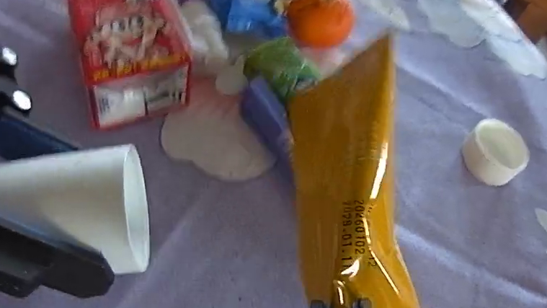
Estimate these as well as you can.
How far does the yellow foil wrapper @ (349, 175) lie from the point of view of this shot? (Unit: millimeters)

121 millimeters

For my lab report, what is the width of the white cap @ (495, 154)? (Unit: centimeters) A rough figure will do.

3 centimeters

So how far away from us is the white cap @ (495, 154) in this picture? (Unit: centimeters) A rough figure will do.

21 centimeters

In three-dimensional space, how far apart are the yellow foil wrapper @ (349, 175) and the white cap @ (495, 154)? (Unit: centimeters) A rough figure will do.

12 centimeters

